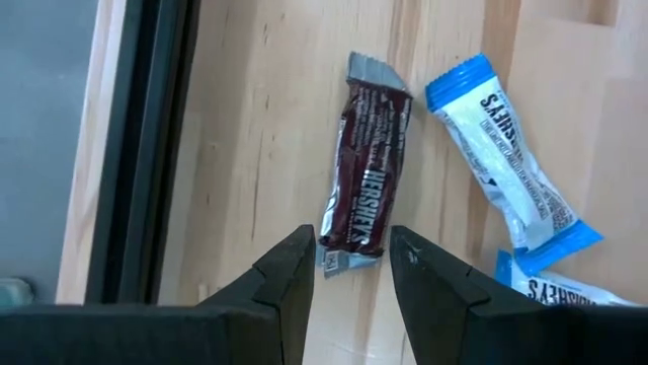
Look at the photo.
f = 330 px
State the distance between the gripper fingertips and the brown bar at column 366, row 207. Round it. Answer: Roughly 3cm
